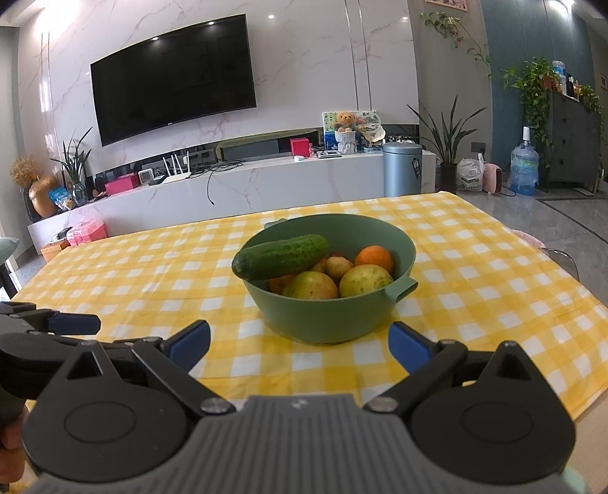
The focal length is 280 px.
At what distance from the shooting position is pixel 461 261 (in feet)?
1.285

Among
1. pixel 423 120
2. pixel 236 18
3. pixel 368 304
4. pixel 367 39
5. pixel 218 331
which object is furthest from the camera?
pixel 423 120

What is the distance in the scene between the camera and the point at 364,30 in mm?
1508

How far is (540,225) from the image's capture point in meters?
1.331

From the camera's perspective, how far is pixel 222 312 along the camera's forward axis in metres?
0.353

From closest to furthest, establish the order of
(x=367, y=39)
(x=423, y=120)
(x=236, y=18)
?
(x=236, y=18), (x=367, y=39), (x=423, y=120)

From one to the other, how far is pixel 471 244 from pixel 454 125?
1967mm

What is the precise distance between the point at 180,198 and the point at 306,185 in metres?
0.833

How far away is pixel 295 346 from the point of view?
0.289m

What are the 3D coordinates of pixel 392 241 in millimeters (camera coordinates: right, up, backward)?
(113, 18, -340)

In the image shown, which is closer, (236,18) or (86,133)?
(236,18)

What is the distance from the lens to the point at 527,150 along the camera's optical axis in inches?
64.79

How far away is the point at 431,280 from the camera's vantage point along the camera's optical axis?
0.363 meters

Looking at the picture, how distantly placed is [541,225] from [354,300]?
1875 mm

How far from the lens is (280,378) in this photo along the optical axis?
0.254m

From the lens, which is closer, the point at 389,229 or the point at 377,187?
the point at 389,229

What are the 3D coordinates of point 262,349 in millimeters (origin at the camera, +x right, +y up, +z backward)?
(-41, -99, -290)

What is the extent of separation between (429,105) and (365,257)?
2086 millimetres

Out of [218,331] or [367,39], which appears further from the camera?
[367,39]

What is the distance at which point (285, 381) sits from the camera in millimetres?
249

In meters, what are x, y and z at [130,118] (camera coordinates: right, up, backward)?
(-1.202, 0.976, -1.585)

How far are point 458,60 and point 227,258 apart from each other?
7.800 feet

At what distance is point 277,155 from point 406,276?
1894mm
